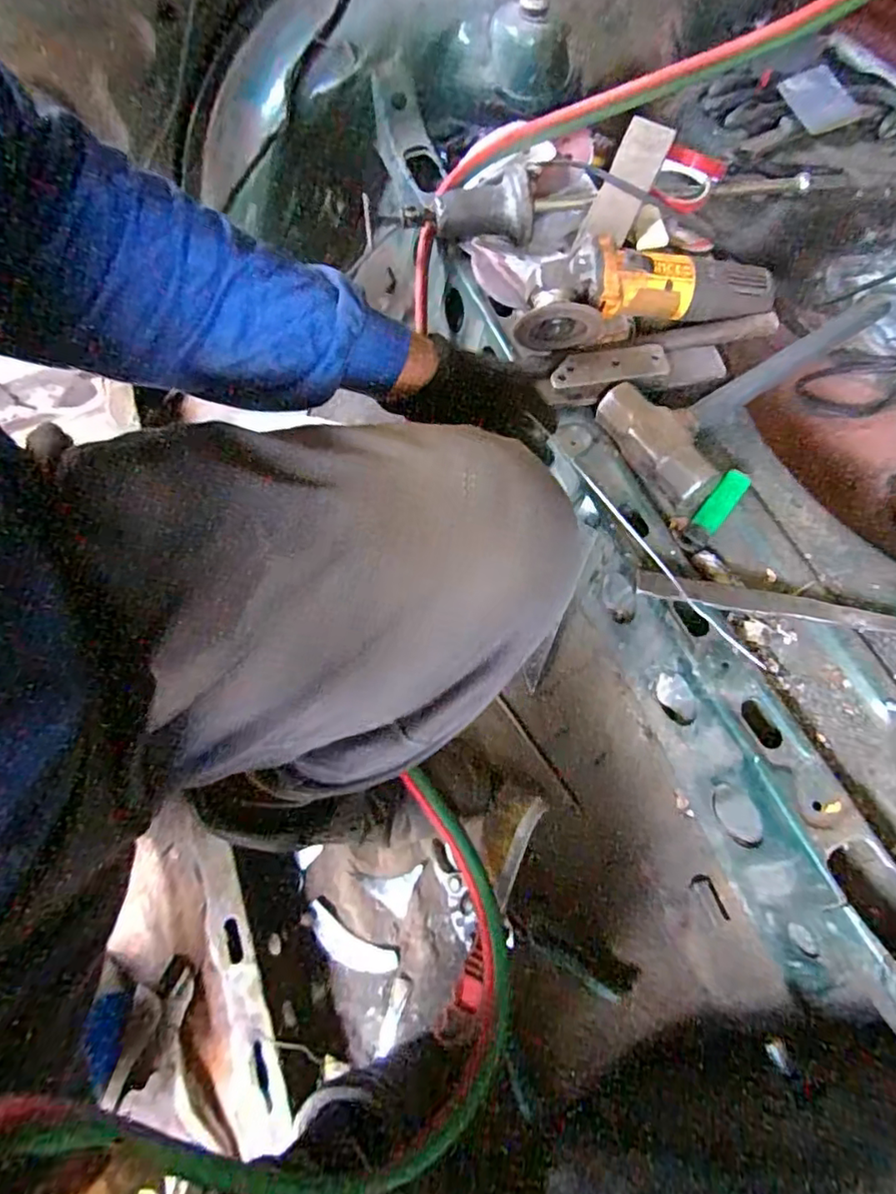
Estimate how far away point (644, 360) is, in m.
0.594
